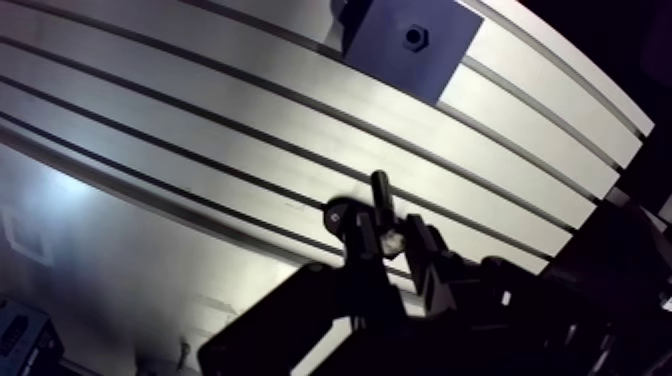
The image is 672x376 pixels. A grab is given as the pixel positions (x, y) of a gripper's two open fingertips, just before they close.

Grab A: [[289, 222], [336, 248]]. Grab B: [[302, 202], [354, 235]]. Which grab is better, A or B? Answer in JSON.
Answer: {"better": "B", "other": "misses"}

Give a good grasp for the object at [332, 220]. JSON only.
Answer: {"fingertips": [[329, 191], [344, 235]]}

